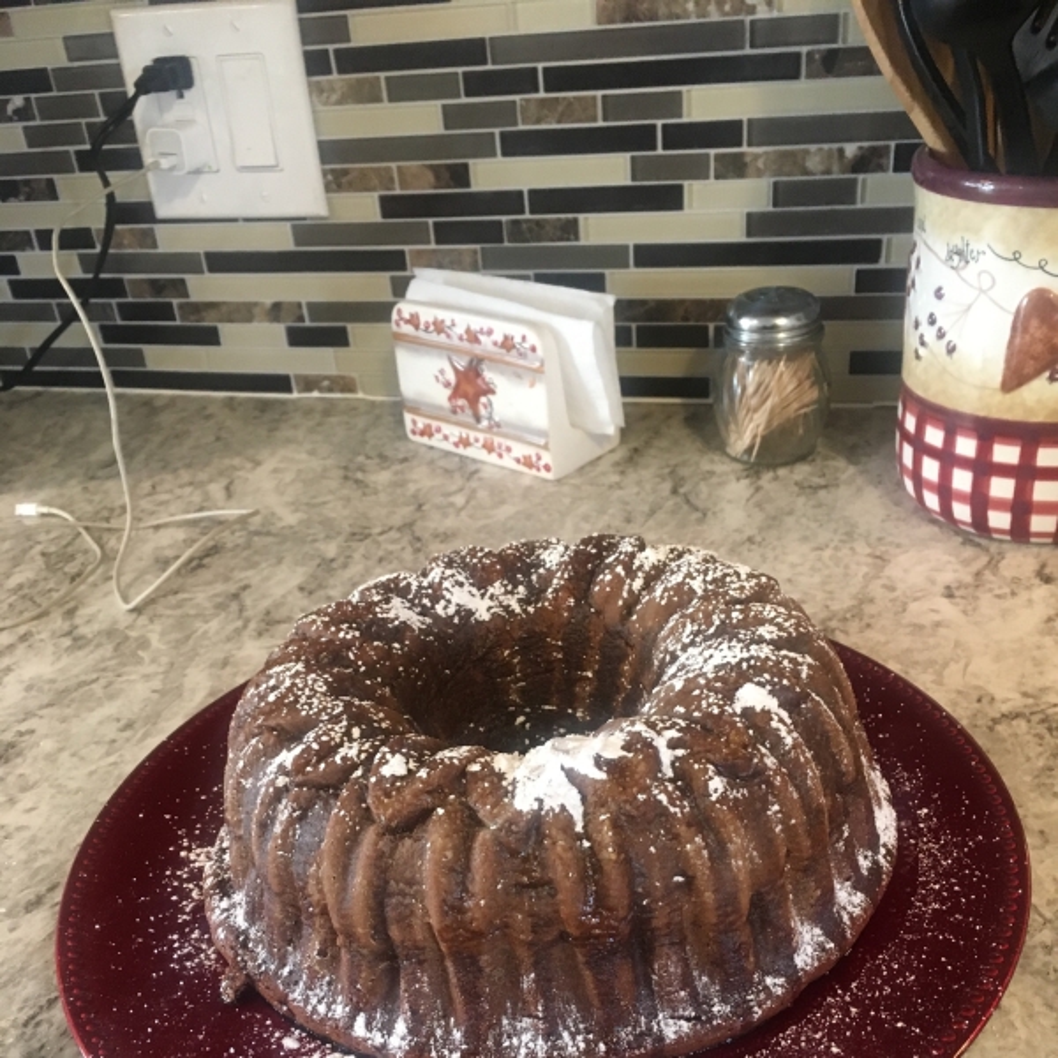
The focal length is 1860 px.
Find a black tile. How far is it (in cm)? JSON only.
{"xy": [170, 381], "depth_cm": 116.8}
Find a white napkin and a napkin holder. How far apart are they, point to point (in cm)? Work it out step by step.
White napkin: pixel (563, 323), depth ~ 98.2 cm
Napkin holder: pixel (489, 392), depth ~ 100.9 cm
Gap across the image ~ 5.2 cm
Depth gap = 100.9 - 98.2 = 2.7 cm
Straight-line distance = sqrt(gap across the image**2 + depth gap**2) = sqrt(5.2**2 + 2.7**2) = 5.9 cm
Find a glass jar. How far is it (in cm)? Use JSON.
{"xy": [771, 376], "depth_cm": 97.9}
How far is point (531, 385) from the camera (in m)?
0.98
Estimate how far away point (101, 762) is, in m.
0.84
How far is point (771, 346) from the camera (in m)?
0.97
